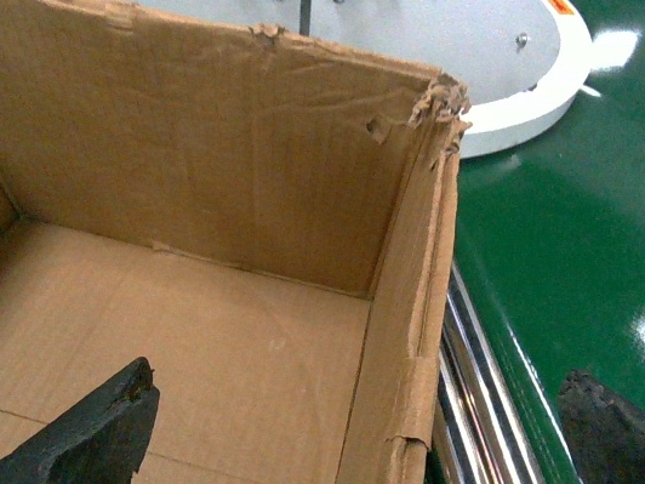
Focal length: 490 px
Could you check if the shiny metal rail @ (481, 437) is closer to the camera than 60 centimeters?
Yes.
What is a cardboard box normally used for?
It's used for packing, storing or shipping things.
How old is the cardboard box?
Can't tell from the photo.
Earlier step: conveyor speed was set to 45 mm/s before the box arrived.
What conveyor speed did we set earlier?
45 mm/s
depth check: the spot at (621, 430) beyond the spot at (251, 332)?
No.
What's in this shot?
A close view of an open brown cardboard box with a worn, torn corner, next to shiny metal rails and a glossy green surface, with dark gripper fingers at the lower edges.
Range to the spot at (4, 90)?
Approximately 29.3 centimeters.
